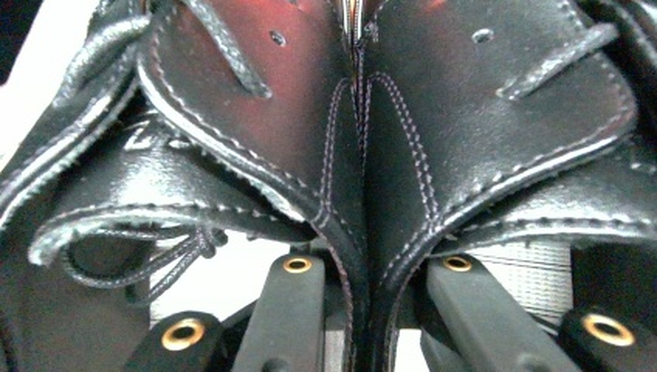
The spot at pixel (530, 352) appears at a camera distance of 5.1 cm.
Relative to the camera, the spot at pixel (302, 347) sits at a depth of 5.2 cm.
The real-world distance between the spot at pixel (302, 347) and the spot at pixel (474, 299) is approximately 3.3 cm.
